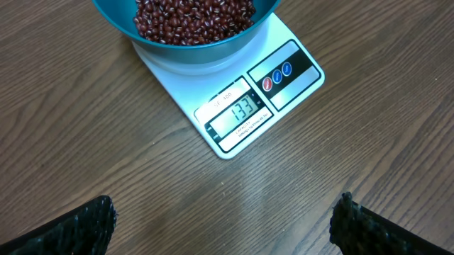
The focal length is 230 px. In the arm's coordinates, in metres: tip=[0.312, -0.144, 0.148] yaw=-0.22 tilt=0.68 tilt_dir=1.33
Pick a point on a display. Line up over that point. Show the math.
Display: pixel (245, 107)
Going straight down, the gripper lands at: (224, 191)
Gap right in the image ≈ 0.020 m
Gap up in the image ≈ 0.089 m
Image right, in the arm's axes = (cos(yaw), sin(yaw)) = (cos(-0.22), sin(-0.22)) = (0.976, -0.218)
Image up, in the arm's axes = (-sin(yaw), cos(yaw)) = (0.218, 0.976)
Move = gap right * image right + gap up * image up = 0.020 * (0.976, -0.218) + 0.089 * (0.218, 0.976) = (0.039, 0.083) m
New position = tip + move = (0.312, -0.144) + (0.039, 0.083) = (0.351, -0.061) m
Distance to move = sqrt(0.039^2 + 0.083^2) = 0.092 m
Already lined up (within 0.02 m)? 0.092 >= 0.02, so no
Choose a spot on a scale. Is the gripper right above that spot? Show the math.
Scale: pixel (234, 93)
Going straight down, the gripper lands at: (224, 191)
Gap right in the image ≈ 0.009 m
Gap up in the image ≈ 0.103 m
Image right, in the arm's axes = (cos(yaw), sin(yaw)) = (cos(-0.22), sin(-0.22)) = (0.976, -0.218)
Image up, in the arm's axes = (-sin(yaw), cos(yaw)) = (0.218, 0.976)
Move = gap right * image right + gap up * image up = 0.009 * (0.976, -0.218) + 0.103 * (0.218, 0.976) = (0.031, 0.099) m
New position = tip + move = (0.312, -0.144) + (0.031, 0.099) = (0.343, -0.045) m
Distance to move = sqrt(0.031^2 + 0.099^2) = 0.104 m
Lined up (within 0.02 m)? 0.104 >= 0.02, so no
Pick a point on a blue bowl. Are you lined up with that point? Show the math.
Blue bowl: pixel (201, 53)
Going straight down, the gripper lands at: (224, 191)
Gap right in the image ≈ -0.020 m
Gap up in the image ≈ 0.109 m
Image right, in the arm's axes = (cos(yaw), sin(yaw)) = (cos(-0.22), sin(-0.22)) = (0.976, -0.218)
Image up, in the arm's axes = (-sin(yaw), cos(yaw)) = (0.218, 0.976)
Move = gap right * image right + gap up * image up = -0.020 * (0.976, -0.218) + 0.109 * (0.218, 0.976) = (0.004, 0.111) m
New position = tip + move = (0.312, -0.144) + (0.004, 0.111) = (0.316, -0.033) m
Distance to move = sqrt(0.004^2 + 0.111^2) = 0.111 m
Lined up (within 0.02 m)? 0.111 >= 0.02, so no
